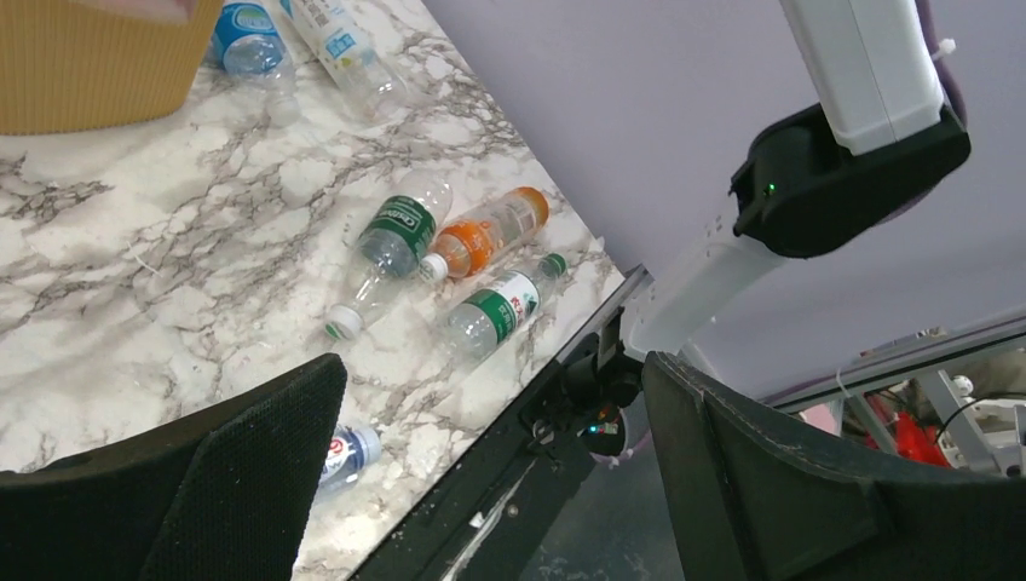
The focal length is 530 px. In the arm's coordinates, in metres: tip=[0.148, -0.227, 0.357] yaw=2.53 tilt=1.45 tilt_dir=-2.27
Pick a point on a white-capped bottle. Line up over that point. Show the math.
White-capped bottle: pixel (397, 236)
Spot straight below the gripper: (227, 519)
Offset right in the picture ≈ 0.076 m
Offset up in the picture ≈ 0.264 m
Picture right, in the arm's axes = (cos(yaw), sin(yaw)) = (cos(2.53), sin(2.53)) = (-0.819, 0.574)
Picture up, in the arm's axes = (-sin(yaw), cos(yaw)) = (-0.574, -0.819)
Move = offset right × picture right + offset up × picture up = 0.076 × (-0.819, 0.574) + 0.264 × (-0.574, -0.819) = (-0.214, -0.173) m
Goal = tip + move = (0.148, -0.227) + (-0.214, -0.173) = (-0.066, -0.400) m
Distance to move = √((-0.214)² + (-0.173)²) = 0.275 m
Lined up before moving (within 0.02 m)? 0.275 ≥ 0.02, so no
